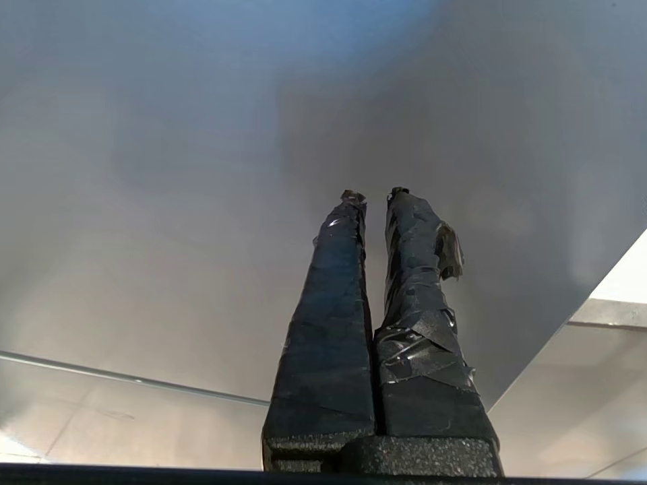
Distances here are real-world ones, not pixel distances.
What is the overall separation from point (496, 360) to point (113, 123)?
22.5 cm

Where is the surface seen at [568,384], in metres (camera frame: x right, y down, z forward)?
(0.291, 0.169, 0.520)

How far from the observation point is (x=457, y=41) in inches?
4.85

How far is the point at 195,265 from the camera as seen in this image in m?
0.218

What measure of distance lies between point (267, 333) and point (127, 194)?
0.117 meters

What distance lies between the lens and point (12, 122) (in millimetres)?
165

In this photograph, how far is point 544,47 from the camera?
0.121 m

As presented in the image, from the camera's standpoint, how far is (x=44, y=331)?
29.9 centimetres

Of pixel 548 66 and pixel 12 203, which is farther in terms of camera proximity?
pixel 12 203

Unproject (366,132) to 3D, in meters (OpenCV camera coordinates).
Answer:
(0.014, -0.037, 0.148)

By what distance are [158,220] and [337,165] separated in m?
0.089

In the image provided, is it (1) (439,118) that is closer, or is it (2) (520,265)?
(1) (439,118)

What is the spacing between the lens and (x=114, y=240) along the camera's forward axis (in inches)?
8.34

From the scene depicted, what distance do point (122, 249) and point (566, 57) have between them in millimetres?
199

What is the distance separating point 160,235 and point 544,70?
0.165 metres

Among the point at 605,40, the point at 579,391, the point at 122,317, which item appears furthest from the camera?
the point at 579,391

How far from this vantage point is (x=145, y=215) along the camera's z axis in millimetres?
195

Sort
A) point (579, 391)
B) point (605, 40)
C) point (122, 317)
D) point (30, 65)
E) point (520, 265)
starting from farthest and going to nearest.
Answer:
1. point (579, 391)
2. point (122, 317)
3. point (520, 265)
4. point (30, 65)
5. point (605, 40)

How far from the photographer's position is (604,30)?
0.382 feet

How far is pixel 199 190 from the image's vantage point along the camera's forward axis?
7.02 inches

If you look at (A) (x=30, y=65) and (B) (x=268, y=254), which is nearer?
(A) (x=30, y=65)

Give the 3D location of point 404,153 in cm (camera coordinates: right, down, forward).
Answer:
(2.8, -3.1, 15.3)

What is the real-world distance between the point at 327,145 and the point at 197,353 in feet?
0.651
